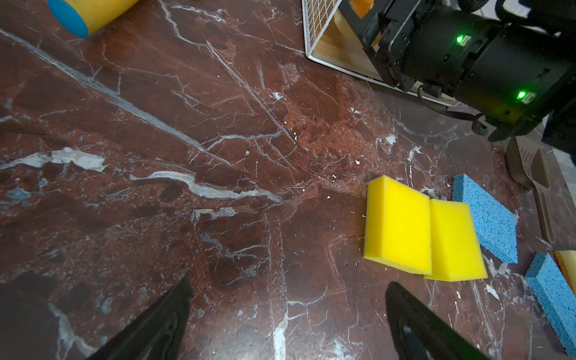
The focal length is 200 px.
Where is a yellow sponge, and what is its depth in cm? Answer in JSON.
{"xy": [457, 255], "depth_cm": 23.3}
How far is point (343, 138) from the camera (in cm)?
25.8
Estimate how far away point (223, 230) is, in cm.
17.6
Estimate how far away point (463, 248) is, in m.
0.24
